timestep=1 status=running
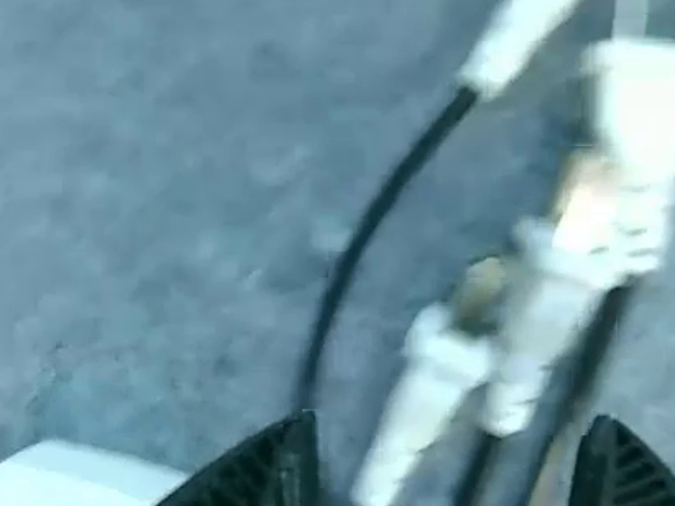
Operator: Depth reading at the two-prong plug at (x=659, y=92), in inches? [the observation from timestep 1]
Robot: It's 5.5 inches away.
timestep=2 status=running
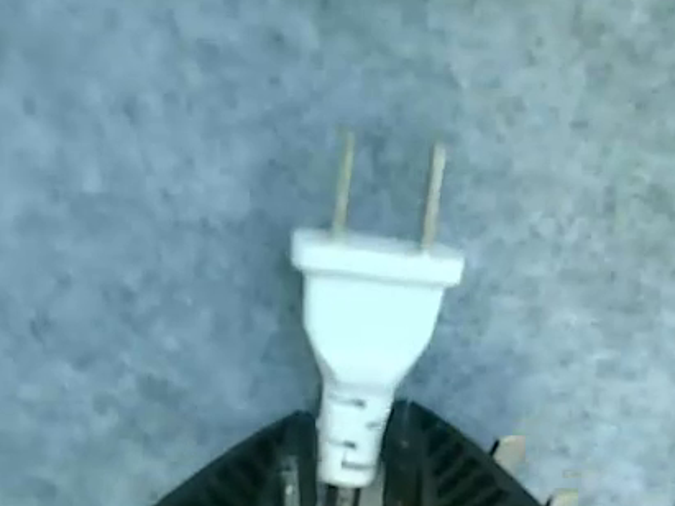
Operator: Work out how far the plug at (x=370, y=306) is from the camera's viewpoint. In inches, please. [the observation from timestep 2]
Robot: Depth: 4.7 inches.
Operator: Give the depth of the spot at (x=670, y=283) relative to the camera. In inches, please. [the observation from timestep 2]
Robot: Around 4.9 inches.
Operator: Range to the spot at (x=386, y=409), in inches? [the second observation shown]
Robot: It's roughly 4.9 inches from the lens.
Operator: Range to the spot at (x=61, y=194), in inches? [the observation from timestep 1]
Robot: Depth: 6.6 inches.
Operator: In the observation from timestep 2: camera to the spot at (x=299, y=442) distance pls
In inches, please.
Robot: The camera is 4.5 inches from the spot at (x=299, y=442).
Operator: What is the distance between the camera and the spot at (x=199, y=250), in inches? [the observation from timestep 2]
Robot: Roughly 5.0 inches.
